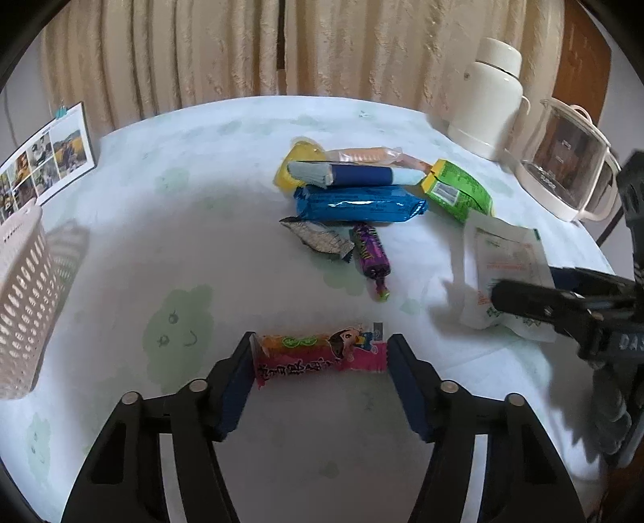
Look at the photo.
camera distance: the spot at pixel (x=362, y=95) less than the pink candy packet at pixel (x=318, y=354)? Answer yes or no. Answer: no
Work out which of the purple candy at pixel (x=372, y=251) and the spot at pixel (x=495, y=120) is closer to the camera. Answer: The purple candy at pixel (x=372, y=251).
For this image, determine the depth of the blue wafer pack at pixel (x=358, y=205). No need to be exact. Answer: Around 16 cm.
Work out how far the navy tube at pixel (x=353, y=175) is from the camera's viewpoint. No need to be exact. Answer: That's 16 cm.
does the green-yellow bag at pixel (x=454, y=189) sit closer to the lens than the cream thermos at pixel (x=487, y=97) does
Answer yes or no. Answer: yes
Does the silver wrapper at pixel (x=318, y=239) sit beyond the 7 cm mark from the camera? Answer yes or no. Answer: yes
